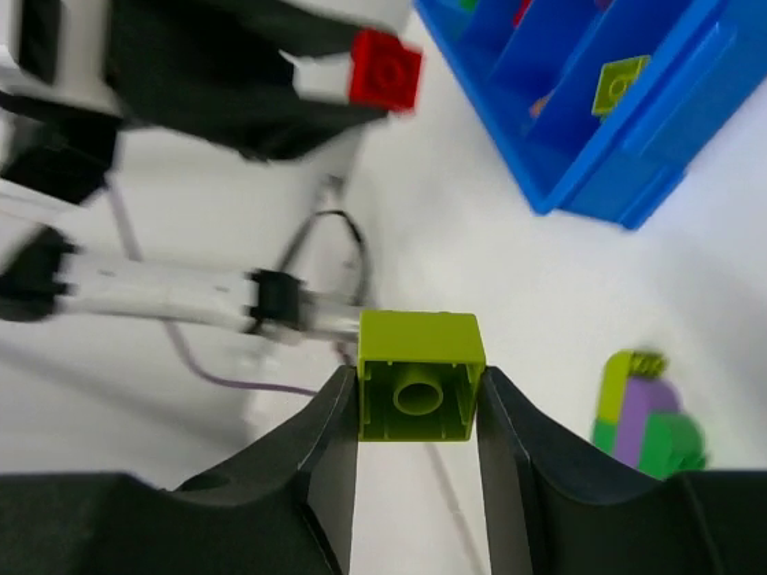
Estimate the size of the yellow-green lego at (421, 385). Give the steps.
Physical span: about 3.6 cm
Edges: (421, 313), (421, 441)
Apparent span = 441 - 313 = 128 px
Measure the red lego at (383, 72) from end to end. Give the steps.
Physical span: about 3.4 cm
Edges: (378, 106), (390, 35)
Apparent span = sqrt((390 - 378)^2 + (106 - 35)^2) = 72 px
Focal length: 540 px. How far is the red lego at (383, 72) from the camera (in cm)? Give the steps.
Depth = focal length * physical span / apparent span = 540 * 3.4 / 72 = 25.5 cm
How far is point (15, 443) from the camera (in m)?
1.23
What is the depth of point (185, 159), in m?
0.90
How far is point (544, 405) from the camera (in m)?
0.44
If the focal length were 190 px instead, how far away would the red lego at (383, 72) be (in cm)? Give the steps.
Depth = focal length * physical span / apparent span = 190 * 3.4 / 72 = 9.0 cm
